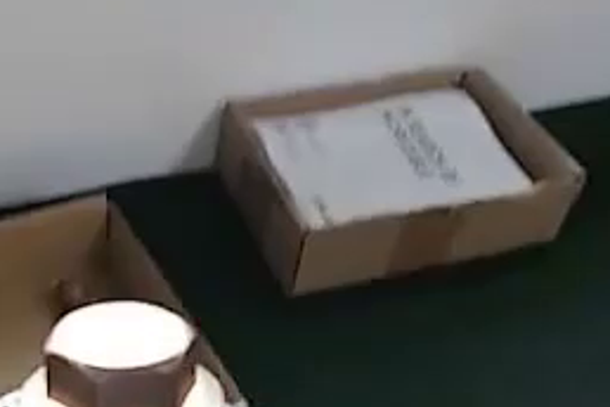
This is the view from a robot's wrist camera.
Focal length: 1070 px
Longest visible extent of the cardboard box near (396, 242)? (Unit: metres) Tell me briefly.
Judging from the image, the cardboard box near (396, 242) is about 0.189 m long.
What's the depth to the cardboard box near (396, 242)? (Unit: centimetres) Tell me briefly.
From the viewpoint of this photo, the cardboard box near (396, 242) is 58.0 cm away.
